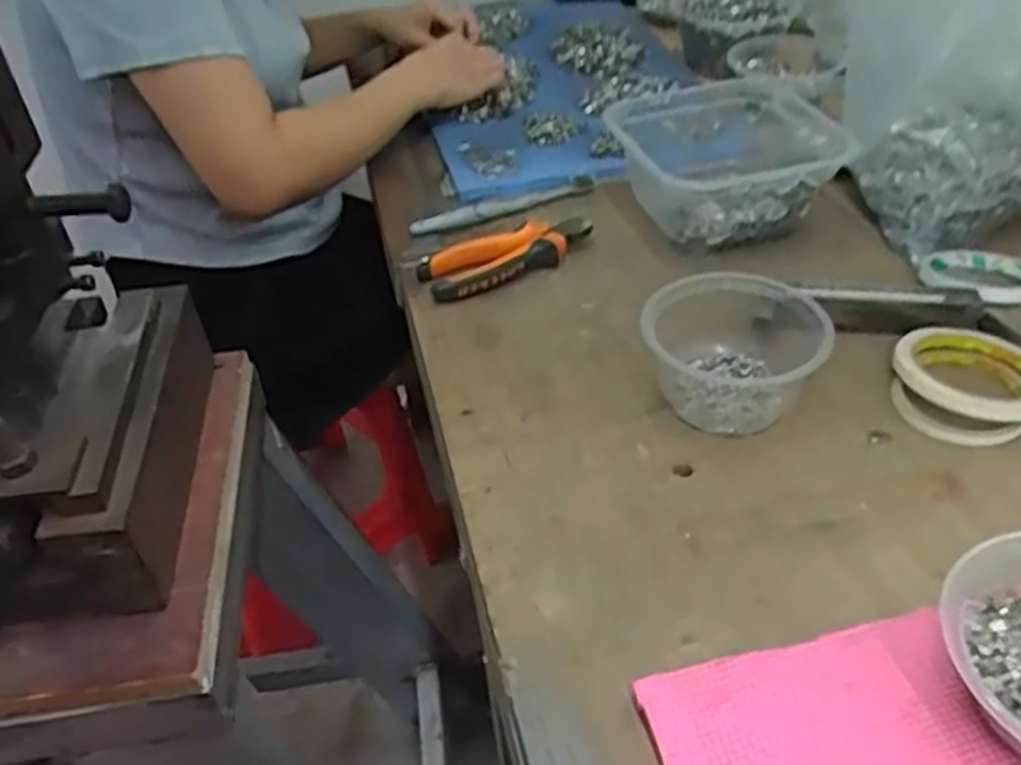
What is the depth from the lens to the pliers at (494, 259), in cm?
70.4
